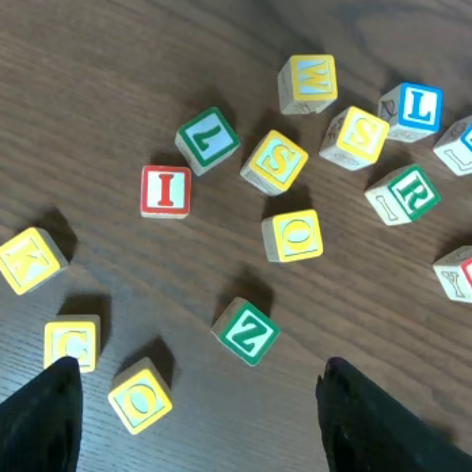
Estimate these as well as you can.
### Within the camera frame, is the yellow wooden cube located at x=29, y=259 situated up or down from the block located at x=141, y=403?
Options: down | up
up

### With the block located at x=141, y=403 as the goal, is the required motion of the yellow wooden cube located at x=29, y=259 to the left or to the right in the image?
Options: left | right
right

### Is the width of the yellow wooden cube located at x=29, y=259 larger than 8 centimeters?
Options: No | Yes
No

